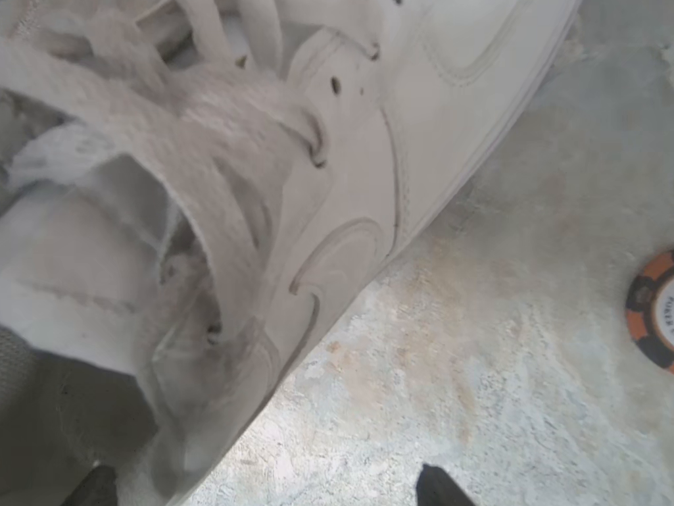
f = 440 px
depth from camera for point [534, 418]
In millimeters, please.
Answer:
172 mm.
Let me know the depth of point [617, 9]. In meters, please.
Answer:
0.157 m.
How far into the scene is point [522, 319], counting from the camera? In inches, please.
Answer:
6.7 in.
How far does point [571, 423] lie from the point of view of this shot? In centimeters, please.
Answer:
17.0 cm.
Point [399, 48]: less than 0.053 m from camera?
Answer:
No.
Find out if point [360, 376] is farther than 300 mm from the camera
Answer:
No.
